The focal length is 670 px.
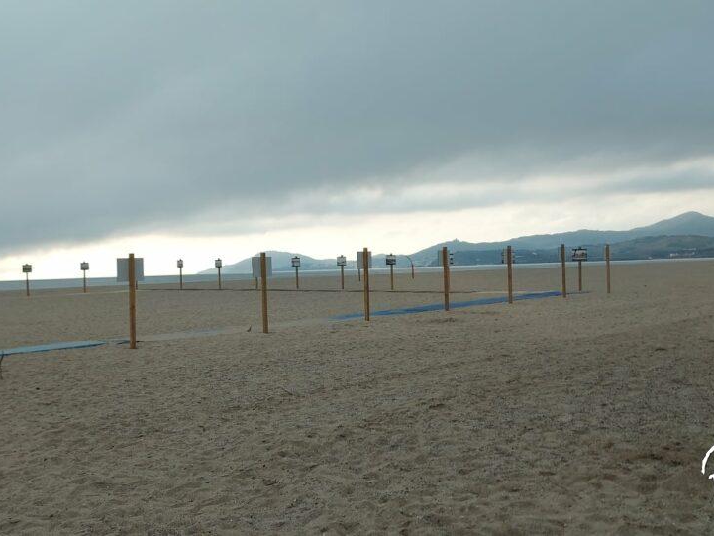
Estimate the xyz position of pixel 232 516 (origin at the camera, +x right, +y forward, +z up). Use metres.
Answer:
(-0.84, 4.37, -1.66)

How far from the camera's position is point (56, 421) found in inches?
278

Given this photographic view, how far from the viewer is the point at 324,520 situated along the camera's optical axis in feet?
14.0

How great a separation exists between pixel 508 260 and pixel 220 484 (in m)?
18.6

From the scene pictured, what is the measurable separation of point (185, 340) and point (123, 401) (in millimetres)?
5761

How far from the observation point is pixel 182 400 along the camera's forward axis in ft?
26.1

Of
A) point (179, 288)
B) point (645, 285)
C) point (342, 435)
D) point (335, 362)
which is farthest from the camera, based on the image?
point (179, 288)

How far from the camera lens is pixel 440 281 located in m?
45.4

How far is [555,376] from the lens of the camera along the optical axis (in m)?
8.75

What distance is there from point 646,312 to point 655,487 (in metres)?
13.3

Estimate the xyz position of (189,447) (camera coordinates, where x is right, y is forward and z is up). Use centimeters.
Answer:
(-156, 605, -167)

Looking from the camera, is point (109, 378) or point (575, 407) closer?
point (575, 407)

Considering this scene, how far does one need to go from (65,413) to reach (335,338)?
21.9ft

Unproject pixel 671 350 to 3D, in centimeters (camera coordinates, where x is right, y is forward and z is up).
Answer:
(470, 1057, -124)

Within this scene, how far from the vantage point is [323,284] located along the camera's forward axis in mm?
47127

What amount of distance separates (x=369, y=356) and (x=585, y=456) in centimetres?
575

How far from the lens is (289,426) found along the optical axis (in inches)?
263

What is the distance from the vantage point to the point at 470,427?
640 cm

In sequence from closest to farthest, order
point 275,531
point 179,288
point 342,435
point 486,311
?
1. point 275,531
2. point 342,435
3. point 486,311
4. point 179,288

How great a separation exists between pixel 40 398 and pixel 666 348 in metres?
9.17

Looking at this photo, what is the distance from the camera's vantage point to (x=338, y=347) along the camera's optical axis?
1213 centimetres

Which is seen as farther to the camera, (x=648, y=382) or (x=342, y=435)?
(x=648, y=382)
